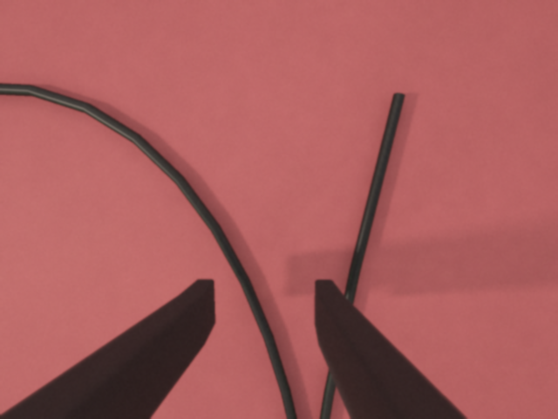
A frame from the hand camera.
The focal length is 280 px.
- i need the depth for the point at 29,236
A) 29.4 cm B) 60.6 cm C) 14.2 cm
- C
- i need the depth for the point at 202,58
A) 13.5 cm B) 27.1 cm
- A
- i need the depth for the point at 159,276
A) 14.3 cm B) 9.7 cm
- A
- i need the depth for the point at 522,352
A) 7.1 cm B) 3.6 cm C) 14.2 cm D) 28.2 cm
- C
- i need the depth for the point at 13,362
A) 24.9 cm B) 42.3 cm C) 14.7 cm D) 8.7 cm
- C
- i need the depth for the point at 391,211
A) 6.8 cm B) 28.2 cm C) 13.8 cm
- C
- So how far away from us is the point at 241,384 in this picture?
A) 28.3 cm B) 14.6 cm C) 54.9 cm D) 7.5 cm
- B
